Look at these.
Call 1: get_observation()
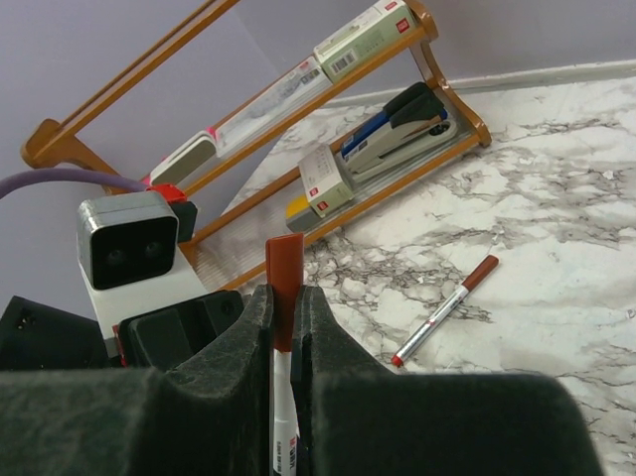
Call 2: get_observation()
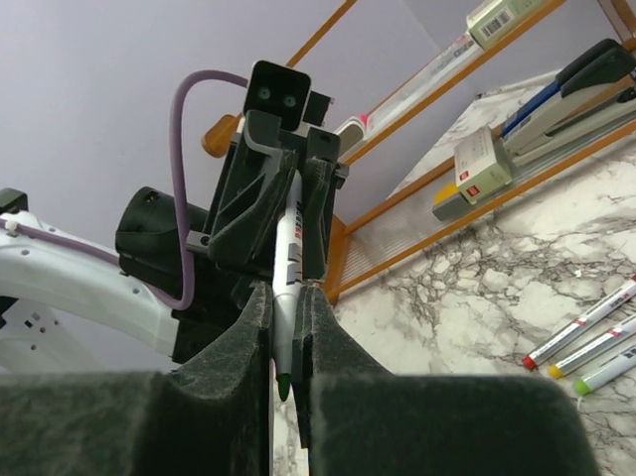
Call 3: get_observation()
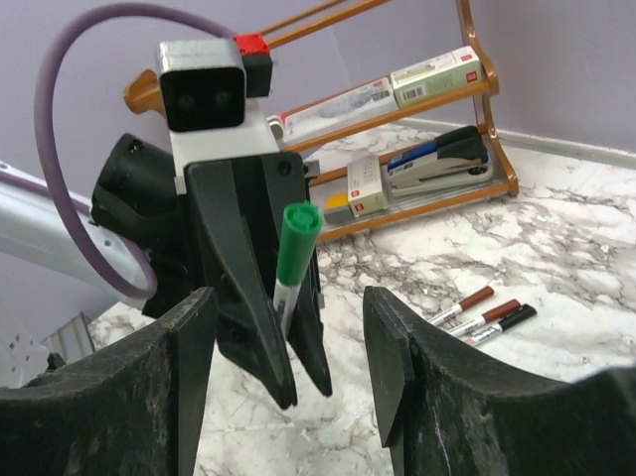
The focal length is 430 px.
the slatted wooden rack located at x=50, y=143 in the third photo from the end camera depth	519 mm.
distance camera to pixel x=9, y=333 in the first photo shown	235 mm.
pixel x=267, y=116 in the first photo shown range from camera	555 mm.
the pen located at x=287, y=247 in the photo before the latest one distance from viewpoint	155 mm.
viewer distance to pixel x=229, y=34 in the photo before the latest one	734 mm.
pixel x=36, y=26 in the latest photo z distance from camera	627 mm.
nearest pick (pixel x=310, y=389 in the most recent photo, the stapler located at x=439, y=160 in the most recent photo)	Pixel x=310, y=389 in the most recent photo.
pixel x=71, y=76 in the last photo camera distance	671 mm.
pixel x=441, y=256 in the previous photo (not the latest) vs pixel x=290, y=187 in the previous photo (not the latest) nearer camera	Pixel x=290, y=187 in the previous photo (not the latest).
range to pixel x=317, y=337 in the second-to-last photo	95 mm.
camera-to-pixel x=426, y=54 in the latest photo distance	758 mm.
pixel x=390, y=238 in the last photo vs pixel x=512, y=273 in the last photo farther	Pixel x=390, y=238 in the last photo.
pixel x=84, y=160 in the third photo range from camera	719 mm.
